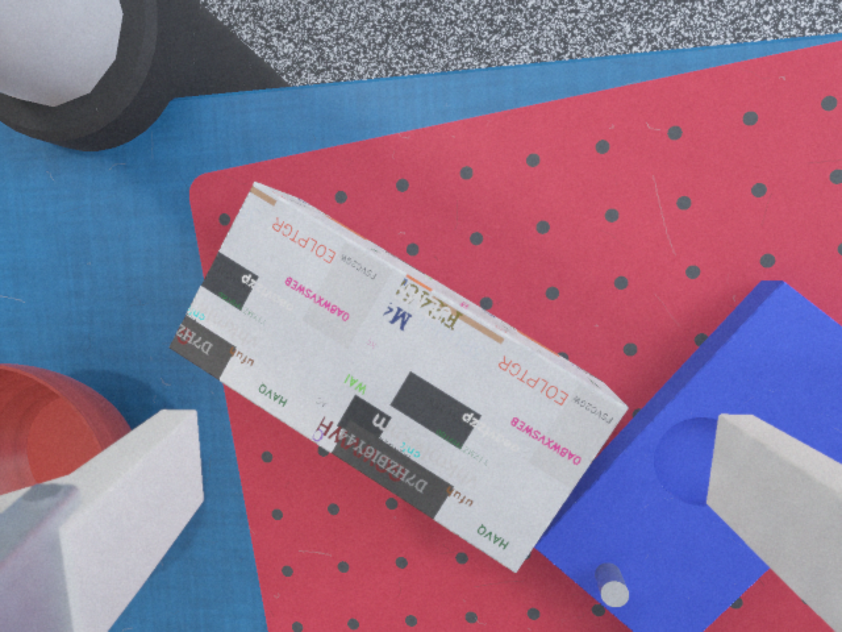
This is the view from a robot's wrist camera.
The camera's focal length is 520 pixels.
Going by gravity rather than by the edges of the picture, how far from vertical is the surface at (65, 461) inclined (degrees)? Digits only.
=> 90
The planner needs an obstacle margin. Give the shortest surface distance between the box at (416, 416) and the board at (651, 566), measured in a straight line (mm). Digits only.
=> 9
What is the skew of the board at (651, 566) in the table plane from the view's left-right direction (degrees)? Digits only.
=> 51
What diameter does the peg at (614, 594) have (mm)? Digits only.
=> 9
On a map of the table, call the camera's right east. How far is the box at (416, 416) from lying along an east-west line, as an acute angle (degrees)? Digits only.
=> 31
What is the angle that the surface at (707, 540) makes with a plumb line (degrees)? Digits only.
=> 90
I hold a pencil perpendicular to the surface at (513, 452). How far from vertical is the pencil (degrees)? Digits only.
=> 0
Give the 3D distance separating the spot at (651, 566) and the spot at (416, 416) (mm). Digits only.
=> 105
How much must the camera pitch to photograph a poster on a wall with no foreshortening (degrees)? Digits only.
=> 80
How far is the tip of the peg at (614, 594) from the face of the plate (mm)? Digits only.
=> 12
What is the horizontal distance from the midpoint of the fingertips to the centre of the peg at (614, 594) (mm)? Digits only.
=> 87
